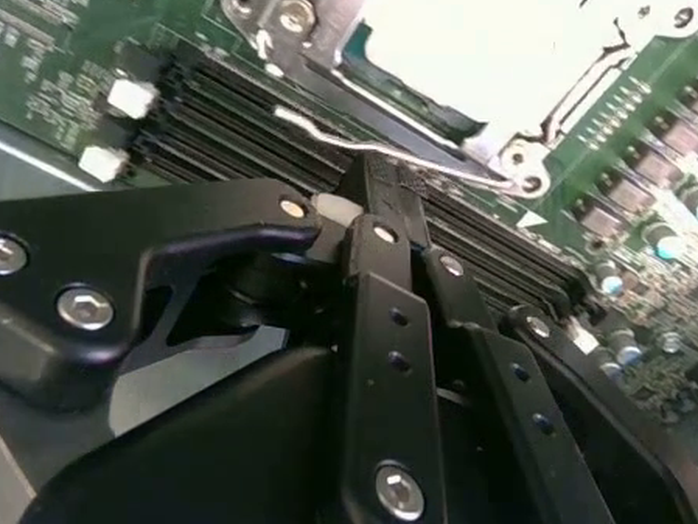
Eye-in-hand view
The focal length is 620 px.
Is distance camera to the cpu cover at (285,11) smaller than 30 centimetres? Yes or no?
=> Yes
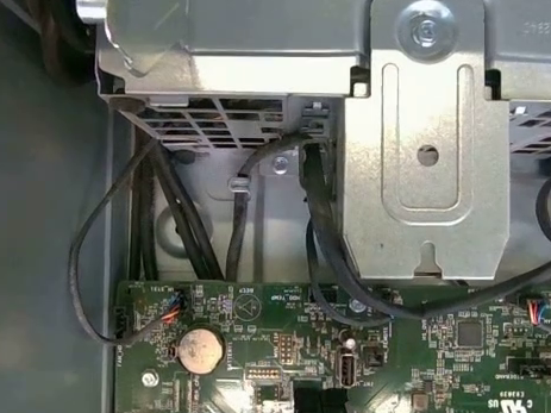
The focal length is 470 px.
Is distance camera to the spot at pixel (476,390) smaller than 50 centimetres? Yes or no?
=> Yes
